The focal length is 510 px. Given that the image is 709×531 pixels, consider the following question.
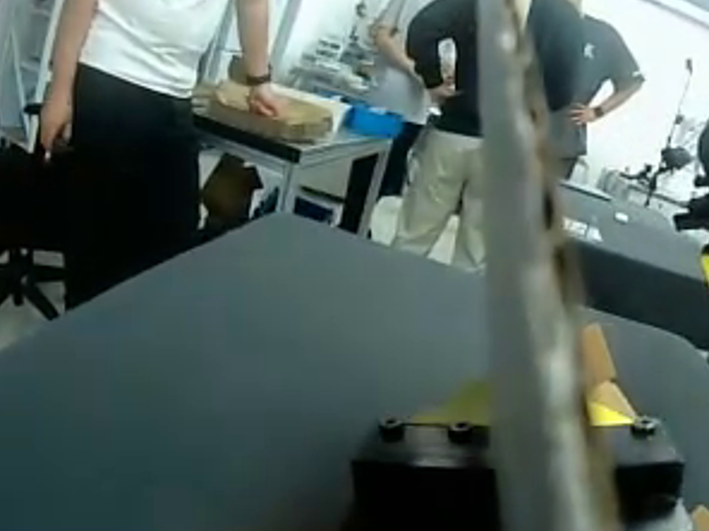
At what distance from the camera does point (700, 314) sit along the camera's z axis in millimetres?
1053

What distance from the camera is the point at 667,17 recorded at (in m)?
3.220

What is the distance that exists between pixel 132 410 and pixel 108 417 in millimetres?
21

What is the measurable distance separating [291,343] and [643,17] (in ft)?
13.918

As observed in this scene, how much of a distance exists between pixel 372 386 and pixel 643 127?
4.048 meters

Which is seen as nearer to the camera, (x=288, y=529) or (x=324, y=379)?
(x=288, y=529)

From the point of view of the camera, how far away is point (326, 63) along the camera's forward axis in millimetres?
4064

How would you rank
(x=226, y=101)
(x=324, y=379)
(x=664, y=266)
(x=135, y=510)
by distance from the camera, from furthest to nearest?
(x=226, y=101) > (x=664, y=266) > (x=324, y=379) > (x=135, y=510)

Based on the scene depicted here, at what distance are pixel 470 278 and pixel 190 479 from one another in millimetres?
523

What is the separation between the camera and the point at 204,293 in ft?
1.679

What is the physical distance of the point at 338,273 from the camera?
0.642 m

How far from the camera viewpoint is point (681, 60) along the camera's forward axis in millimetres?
3271

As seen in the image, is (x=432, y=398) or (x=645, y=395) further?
(x=645, y=395)

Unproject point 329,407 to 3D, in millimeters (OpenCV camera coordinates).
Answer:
(-25, 113, 396)

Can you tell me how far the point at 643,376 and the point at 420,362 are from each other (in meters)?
0.282

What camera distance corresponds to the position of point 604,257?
1.077 meters

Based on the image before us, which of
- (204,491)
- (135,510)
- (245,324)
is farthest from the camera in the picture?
(245,324)

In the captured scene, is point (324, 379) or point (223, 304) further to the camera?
point (223, 304)

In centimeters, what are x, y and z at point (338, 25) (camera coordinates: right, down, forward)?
(-25.3, -221.6, 439.0)

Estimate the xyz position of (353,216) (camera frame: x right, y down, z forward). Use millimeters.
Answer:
(-7, -238, 2485)

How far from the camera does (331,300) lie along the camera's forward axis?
569 mm

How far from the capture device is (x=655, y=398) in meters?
0.479

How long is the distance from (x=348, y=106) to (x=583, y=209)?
0.961 m
